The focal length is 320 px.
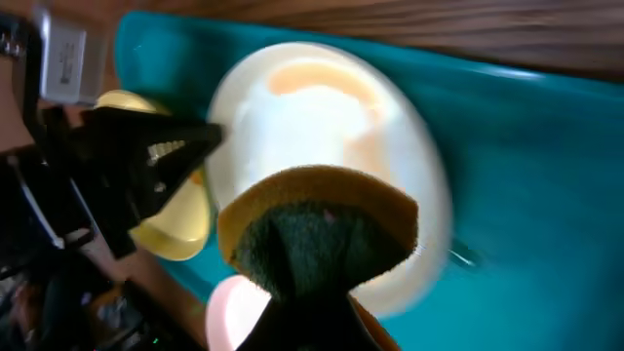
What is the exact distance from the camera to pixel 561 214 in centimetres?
14.7

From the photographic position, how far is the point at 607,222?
13.8cm

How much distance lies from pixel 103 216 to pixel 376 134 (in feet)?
0.569

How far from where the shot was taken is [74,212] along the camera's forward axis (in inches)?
7.41

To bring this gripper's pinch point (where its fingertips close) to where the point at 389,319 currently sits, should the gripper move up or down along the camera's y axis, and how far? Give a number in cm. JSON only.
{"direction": "down", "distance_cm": 7.0}

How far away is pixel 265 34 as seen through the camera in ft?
0.686

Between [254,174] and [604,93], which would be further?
[254,174]

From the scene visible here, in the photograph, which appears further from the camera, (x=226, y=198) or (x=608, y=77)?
(x=226, y=198)

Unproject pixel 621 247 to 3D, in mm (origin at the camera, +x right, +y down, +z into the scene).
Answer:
(137, 32, 138)

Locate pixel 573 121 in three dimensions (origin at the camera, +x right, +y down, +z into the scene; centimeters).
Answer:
(11.2, -2.2, 13.3)

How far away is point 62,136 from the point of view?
18.4cm

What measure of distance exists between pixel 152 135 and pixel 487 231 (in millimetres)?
213

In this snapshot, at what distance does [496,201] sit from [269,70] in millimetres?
156

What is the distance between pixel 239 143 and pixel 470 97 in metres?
0.171

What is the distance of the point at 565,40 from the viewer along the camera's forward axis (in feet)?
0.425

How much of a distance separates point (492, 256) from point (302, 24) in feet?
0.576

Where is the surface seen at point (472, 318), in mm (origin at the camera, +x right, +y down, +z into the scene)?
(99, 88, 191)

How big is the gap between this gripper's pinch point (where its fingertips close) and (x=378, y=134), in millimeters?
116

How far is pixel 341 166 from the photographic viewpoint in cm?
20.7

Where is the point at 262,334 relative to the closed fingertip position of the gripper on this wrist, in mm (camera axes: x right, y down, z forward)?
(-9, -4, -34)

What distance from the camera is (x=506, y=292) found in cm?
17.4

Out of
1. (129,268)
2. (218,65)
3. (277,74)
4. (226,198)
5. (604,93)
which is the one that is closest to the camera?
(604,93)

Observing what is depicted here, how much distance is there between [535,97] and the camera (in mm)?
135

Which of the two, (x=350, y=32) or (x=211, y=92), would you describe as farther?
(x=211, y=92)

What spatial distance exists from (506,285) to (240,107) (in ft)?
0.681

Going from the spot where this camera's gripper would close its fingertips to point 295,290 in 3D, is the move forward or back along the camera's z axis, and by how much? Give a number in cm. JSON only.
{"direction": "back", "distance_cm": 2.2}

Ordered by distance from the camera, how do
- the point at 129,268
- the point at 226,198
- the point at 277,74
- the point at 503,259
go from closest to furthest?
the point at 503,259 → the point at 277,74 → the point at 226,198 → the point at 129,268
